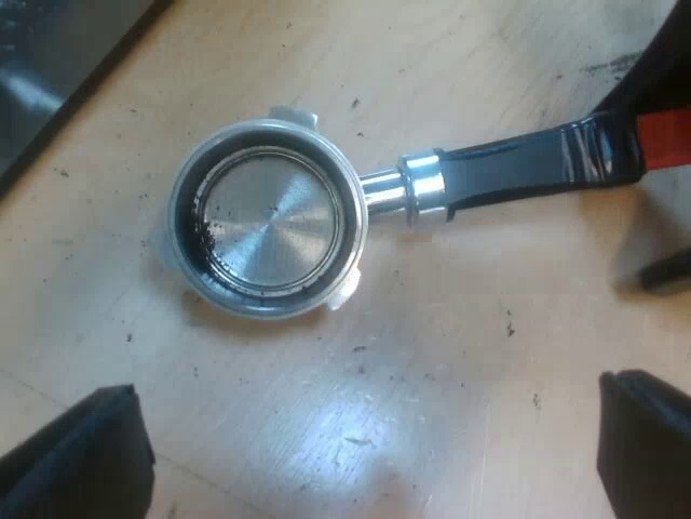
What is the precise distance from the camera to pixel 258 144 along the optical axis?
0.705ft

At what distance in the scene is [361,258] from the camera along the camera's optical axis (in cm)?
23.6

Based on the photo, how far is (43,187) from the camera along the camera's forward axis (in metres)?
0.23

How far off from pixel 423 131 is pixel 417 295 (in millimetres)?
68

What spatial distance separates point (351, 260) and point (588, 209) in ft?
0.35

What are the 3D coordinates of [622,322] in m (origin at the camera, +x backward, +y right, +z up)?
(-0.244, 0.099, -0.017)

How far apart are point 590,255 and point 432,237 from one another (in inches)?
2.44

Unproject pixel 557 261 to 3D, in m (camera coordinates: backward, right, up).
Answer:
(-0.248, 0.077, 0.006)

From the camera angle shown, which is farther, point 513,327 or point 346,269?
point 513,327

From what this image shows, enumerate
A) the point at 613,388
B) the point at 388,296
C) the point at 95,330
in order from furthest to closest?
the point at 388,296
the point at 95,330
the point at 613,388

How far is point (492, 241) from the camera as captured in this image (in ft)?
0.81

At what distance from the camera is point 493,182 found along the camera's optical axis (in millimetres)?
231

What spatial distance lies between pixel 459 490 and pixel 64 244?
0.15 m

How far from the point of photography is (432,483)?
21.4 centimetres

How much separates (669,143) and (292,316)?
0.15 m

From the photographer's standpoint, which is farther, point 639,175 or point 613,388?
point 639,175

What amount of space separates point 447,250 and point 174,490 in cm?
12.4

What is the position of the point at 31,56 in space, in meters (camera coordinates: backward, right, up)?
(-0.190, -0.093, 0.063)

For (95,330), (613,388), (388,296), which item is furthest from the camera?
(388,296)

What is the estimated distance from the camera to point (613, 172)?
0.24 m

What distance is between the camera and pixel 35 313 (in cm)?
21.1

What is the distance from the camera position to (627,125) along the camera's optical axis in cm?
23.7

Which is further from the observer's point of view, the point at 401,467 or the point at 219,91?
the point at 219,91
